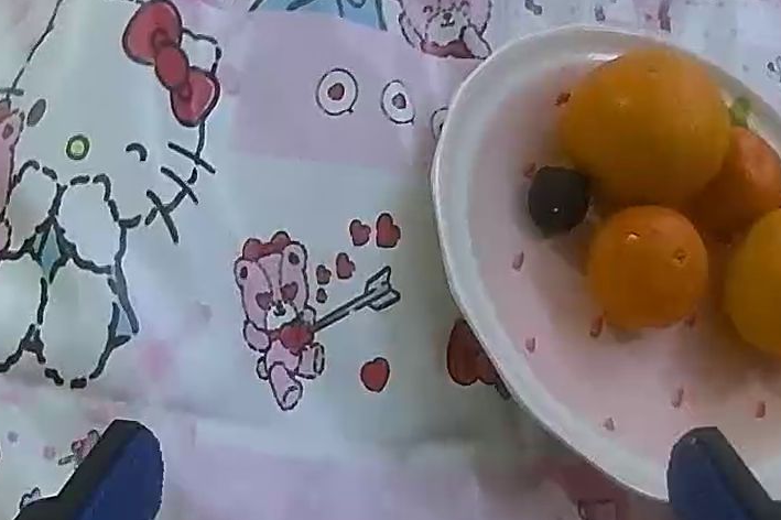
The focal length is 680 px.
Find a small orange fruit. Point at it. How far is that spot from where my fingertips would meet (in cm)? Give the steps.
Where the fingertips would meet: at (410, 424), depth ≈ 13.1 cm
Small orange fruit: at (650, 258), depth ≈ 21.1 cm
Ahead = object depth − fingertip depth = 21.1 − 13.1 = 8.0 cm
Right of the fingertips ≈ 7.7 cm
Down from the fingertips ≈ -3.1 cm
Distance = √(ahead² + right² + down²) = √(8.0² + 7.7² + (-3.1)²) = 11.5 cm
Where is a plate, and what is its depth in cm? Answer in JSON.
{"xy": [619, 397], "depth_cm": 21.7}
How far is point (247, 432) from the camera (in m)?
0.180
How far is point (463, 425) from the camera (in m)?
0.202
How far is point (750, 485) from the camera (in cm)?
8.9
